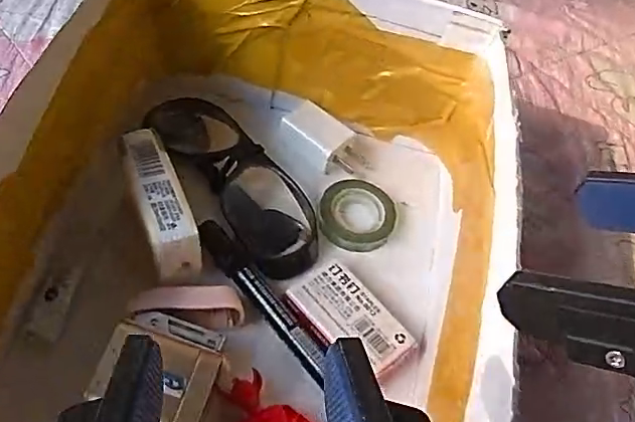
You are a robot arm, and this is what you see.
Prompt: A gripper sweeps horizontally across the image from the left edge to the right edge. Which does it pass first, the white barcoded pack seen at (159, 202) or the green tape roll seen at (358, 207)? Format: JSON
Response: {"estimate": "the white barcoded pack"}

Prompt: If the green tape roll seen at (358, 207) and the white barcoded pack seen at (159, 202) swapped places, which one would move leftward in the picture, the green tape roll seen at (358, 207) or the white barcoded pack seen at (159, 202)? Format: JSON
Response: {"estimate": "the green tape roll"}

